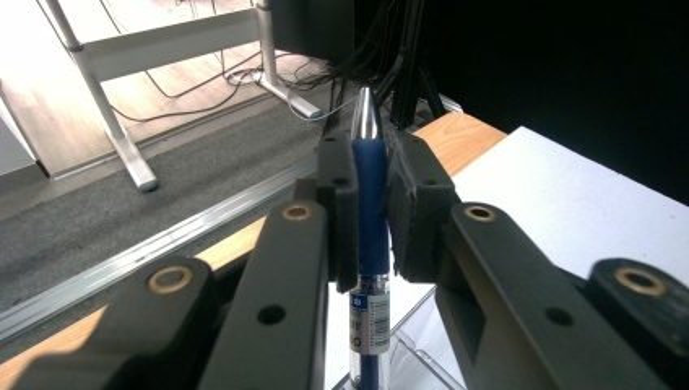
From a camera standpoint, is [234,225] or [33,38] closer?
[234,225]

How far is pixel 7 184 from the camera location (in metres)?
1.183

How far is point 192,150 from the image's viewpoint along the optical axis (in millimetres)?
1421

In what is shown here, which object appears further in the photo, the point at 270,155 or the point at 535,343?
the point at 270,155

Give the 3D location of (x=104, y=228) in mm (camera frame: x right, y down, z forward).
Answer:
(-771, 106, 1126)

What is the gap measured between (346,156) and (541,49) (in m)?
1.236

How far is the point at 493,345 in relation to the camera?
6.1 cm

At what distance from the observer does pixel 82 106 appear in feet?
5.238

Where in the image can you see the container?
[421, 345]

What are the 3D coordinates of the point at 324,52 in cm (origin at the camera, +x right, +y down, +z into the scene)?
(-10.8, -74.9, 185.0)

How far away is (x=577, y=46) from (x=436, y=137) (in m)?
0.828

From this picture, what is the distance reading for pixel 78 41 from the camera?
1.133m

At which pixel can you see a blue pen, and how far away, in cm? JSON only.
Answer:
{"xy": [369, 184], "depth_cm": 10.5}

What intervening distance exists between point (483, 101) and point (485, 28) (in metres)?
0.247

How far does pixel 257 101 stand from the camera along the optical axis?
1.702 metres

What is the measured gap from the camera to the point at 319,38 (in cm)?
182.1

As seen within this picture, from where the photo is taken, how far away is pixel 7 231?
3.589 feet

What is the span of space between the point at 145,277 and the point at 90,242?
1.275 meters

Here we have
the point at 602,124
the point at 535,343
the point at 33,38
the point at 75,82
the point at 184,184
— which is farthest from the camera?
the point at 33,38
